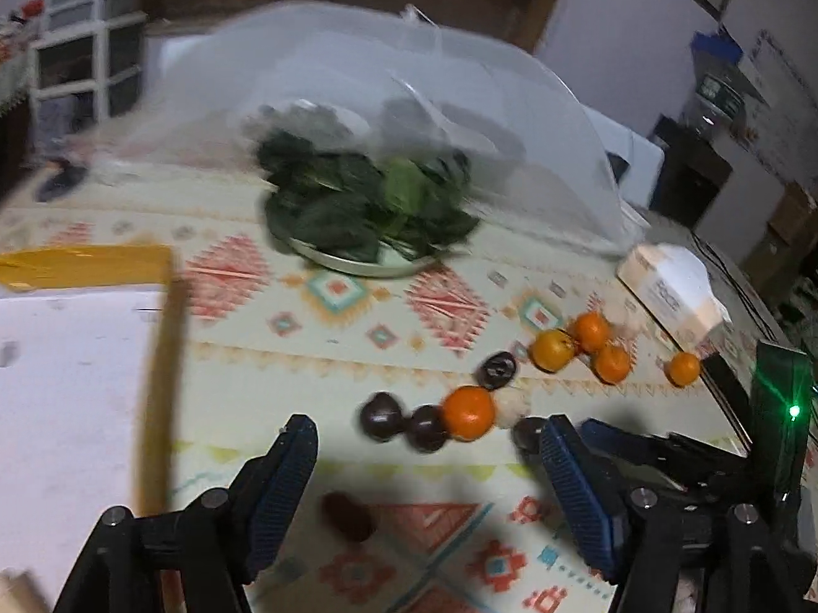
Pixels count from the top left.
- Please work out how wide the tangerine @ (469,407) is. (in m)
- ~0.032 m
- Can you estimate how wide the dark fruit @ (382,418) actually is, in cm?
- ~2.5 cm
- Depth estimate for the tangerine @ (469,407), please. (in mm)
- ~221 mm
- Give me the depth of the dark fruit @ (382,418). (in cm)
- ~20.7 cm
